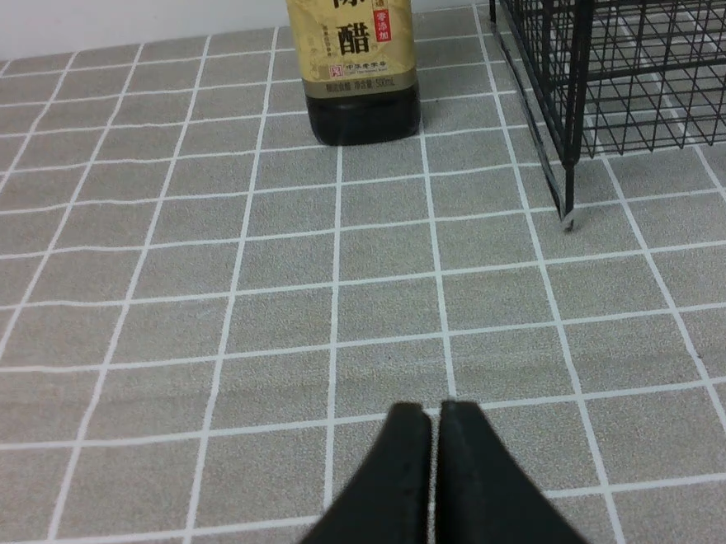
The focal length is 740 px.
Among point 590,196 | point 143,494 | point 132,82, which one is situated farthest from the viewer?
point 132,82

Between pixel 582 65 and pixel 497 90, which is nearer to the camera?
pixel 582 65

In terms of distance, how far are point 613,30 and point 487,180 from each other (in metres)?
0.197

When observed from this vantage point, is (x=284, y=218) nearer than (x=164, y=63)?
Yes

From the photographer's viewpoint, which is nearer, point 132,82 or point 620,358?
point 620,358

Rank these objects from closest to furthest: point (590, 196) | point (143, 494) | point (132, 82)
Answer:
point (143, 494), point (590, 196), point (132, 82)

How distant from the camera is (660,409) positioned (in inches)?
10.88

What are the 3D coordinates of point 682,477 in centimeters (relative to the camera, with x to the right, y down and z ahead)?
(11.2, 7.2, 25.4)

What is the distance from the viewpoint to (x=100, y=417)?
11.95 inches

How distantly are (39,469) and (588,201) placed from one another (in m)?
0.275

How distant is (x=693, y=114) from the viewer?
0.425 m

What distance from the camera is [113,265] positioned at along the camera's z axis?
0.375 metres

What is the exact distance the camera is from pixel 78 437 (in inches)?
11.71

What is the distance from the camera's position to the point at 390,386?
0.980ft

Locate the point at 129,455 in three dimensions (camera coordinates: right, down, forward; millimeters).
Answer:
(-87, 69, 288)

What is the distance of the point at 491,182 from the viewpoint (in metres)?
0.398

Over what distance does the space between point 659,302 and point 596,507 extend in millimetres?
108

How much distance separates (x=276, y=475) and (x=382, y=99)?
0.739 feet

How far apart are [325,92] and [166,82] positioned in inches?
6.38

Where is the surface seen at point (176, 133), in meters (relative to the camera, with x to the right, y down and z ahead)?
(-0.114, -0.086, 0.470)

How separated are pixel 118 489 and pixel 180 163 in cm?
21.8

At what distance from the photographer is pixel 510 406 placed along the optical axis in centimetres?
28.5

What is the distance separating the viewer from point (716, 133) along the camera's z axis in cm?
40.7
